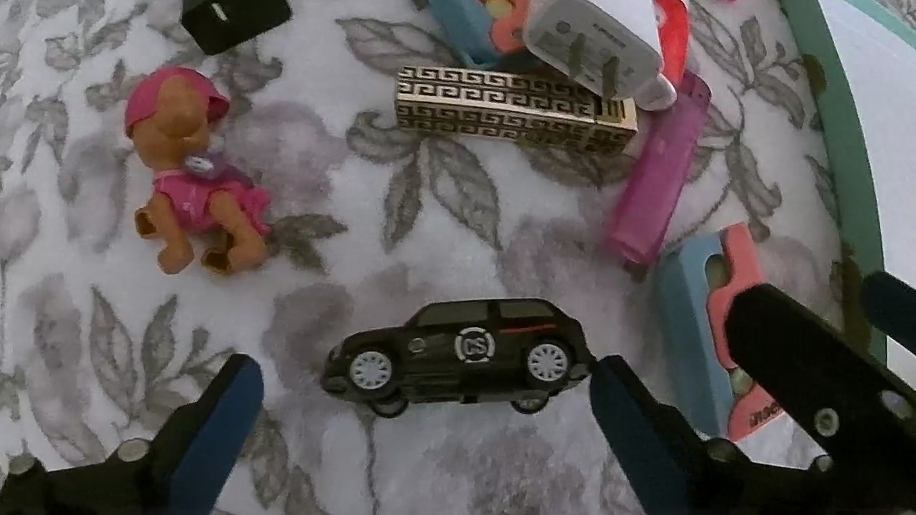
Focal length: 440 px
The real-world width of the black toy car is close to 0.027 m.
Relative to the camera, the black toy car sits at a depth of 0.105 m.
